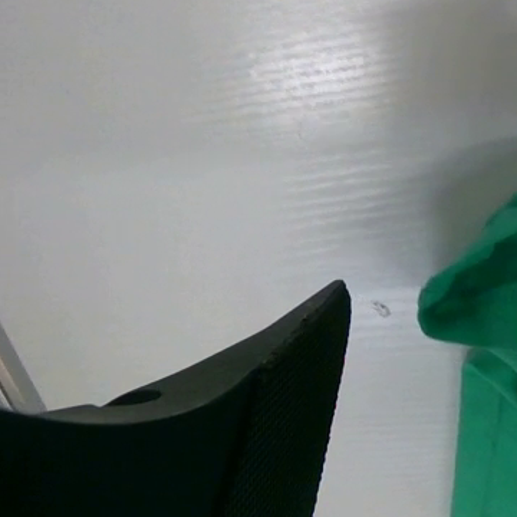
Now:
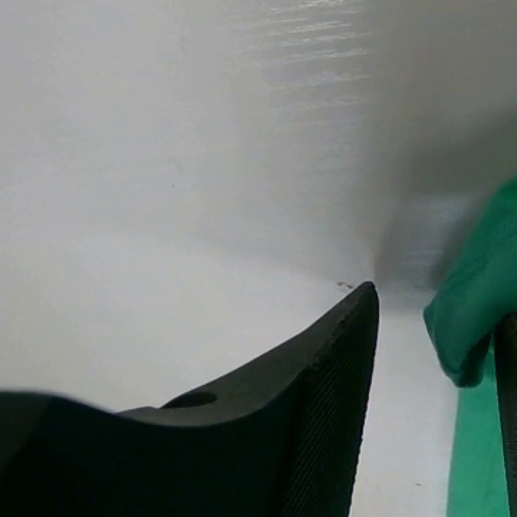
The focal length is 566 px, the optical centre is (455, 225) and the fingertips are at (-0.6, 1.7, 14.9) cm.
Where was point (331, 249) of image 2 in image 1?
[354, 266]
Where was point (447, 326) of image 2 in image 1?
[432, 320]
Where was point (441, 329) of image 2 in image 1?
[428, 324]
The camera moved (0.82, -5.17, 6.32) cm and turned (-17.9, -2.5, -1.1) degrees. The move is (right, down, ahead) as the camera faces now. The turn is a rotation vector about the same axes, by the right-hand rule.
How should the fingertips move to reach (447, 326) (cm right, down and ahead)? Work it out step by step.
In image 1: (432, 320)
Lens distortion: small
Without the rotation = (432, 320) rotated by (17.9, 2.5, 1.1) degrees = (457, 141)
Disparity in y = 141 - 326 = -185 px
Pixels from centre = 141 - 225 = -84 px
Depth = (focal length * move down - pixels from centre * move ahead) / disparity = (566 * (-5.17) - (-84) * 6.32) / (-185) = (-2926.22 - (-530.88)) / (-185) = -2395.34 / (-185) = 12.9 cm
Right of the camera = (x - centre x) * depth / focal length = (447 - 455) * 12.9 / 566 = -0.2 cm
Down from the camera = (y - centre y) * depth / focal length = (326 - 225) * 12.9 / 566 = 2.3 cm
From the fingertips = (right, down, depth) - fingertips = (-0.2, 2.3, 12.9) - (-0.6, 1.7, 14.9) = (0.4, 0.6, -2.0) cm
Between the fingers? maybe
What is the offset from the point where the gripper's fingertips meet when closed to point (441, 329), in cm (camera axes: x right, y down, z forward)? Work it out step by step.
In image 1: (428, 324)
Lens distortion: small
Without the rotation = (428, 324) rotated by (17.9, 2.5, 1.1) degrees = (453, 145)
Disparity in y = 145 - 329 = -184 px
Pixels from centre = 145 - 225 = -80 px
Depth = (focal length * move down - pixels from centre * move ahead) / disparity = (566 * (-5.17) - (-80) * 6.32) / (-184) = (-2926.22 - (-505.6)) / (-184) = -2420.62 / (-184) = 13.2 cm
Right of the camera = (x - centre x) * depth / focal length = (441 - 455) * 13.2 / 566 = -0.3 cm
Down from the camera = (y - centre y) * depth / focal length = (329 - 225) * 13.2 / 566 = 2.4 cm
From the fingertips = (right, down, depth) - fingertips = (-0.3, 2.4, 13.2) - (-0.6, 1.7, 14.9) = (0.3, 0.7, -1.7) cm
Between the fingers? yes
